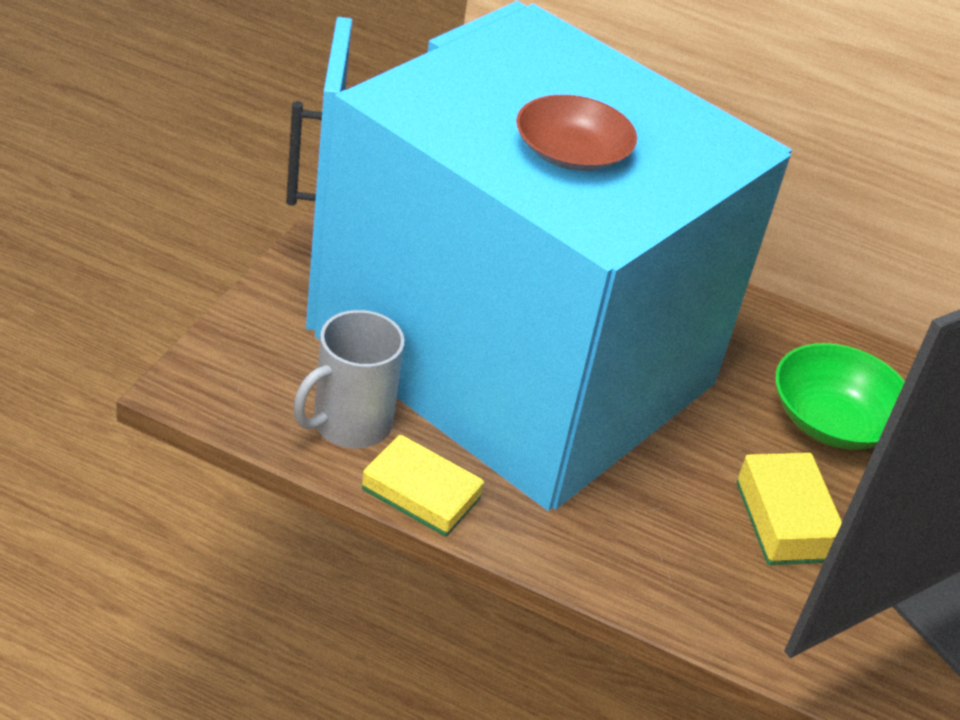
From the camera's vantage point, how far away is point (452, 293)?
1.350 metres

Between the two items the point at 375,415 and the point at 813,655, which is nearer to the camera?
the point at 813,655

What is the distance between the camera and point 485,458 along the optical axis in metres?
1.427

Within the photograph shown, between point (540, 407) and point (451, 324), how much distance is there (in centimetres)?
11.3

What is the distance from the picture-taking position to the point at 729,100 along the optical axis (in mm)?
1860

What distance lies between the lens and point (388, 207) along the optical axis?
135.7 centimetres

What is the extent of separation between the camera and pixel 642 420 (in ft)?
4.756

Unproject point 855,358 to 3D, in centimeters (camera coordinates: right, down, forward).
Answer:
(38.9, -0.2, 156.5)

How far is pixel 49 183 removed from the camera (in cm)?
265.2

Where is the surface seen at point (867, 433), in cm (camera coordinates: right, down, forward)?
(39.2, 7.4, 152.8)

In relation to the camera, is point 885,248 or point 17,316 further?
point 17,316

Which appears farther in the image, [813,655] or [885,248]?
[885,248]

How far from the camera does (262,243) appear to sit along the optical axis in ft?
8.563

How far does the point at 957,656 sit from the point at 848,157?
2.361ft

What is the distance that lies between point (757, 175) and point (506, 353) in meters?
0.271

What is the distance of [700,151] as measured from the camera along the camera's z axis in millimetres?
1350

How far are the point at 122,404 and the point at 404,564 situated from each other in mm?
781
